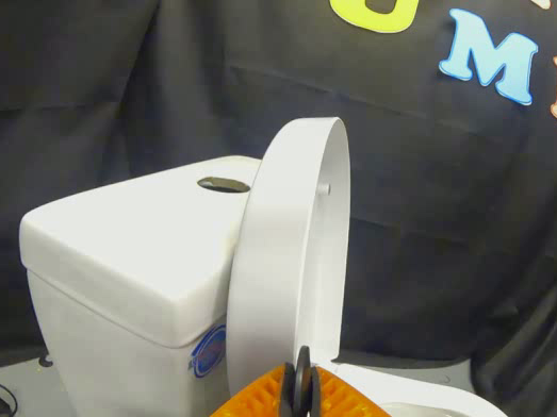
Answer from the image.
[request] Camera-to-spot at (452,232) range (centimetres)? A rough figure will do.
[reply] approx. 103cm
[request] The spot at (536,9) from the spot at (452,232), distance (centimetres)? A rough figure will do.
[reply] approx. 109cm
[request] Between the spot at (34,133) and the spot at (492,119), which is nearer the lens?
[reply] the spot at (34,133)
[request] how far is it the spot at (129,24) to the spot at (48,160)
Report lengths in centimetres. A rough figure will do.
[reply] approx. 50cm
